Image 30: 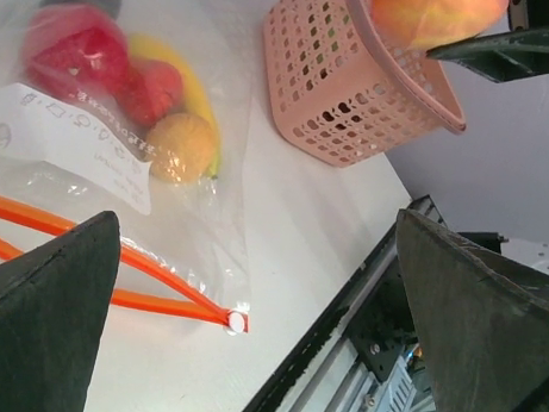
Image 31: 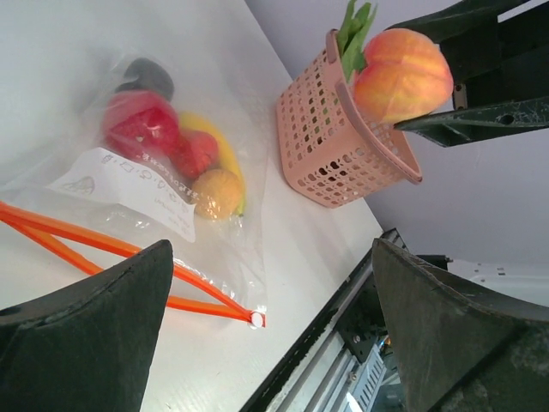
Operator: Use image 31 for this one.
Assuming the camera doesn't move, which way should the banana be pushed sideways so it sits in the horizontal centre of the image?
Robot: right
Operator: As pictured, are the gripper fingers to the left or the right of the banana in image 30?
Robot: right
